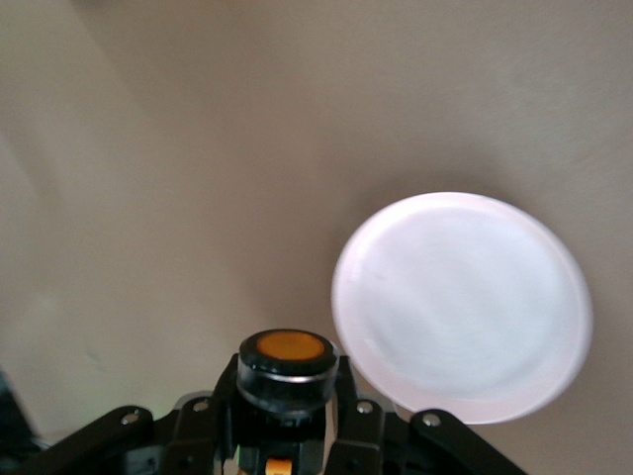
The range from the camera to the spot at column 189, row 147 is 40.1 cm.
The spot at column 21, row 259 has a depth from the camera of 57.7 cm.
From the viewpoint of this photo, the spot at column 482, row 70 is 27.4 cm away.
